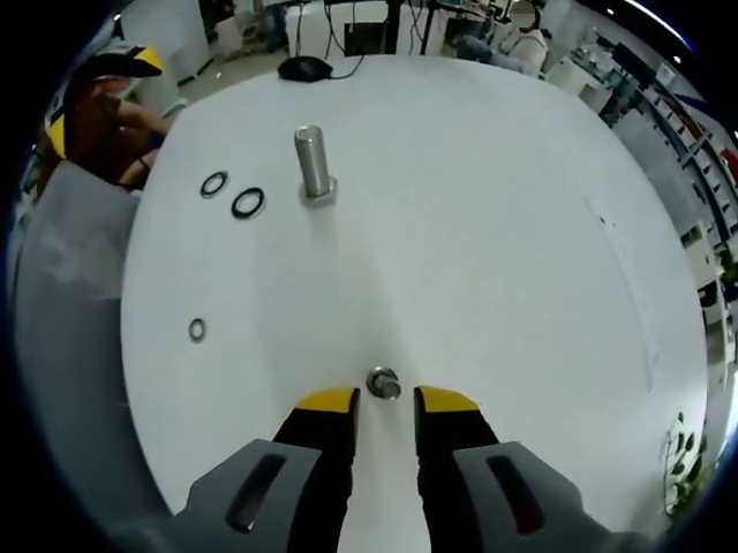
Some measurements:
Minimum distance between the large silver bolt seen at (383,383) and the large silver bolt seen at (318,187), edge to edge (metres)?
0.129 metres

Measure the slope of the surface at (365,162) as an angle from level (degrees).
0°

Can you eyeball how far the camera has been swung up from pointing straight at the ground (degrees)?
21°

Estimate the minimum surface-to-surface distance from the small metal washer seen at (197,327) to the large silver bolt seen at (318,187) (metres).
0.127 metres

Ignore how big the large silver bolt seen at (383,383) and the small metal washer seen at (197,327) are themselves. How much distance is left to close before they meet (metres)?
0.128 metres

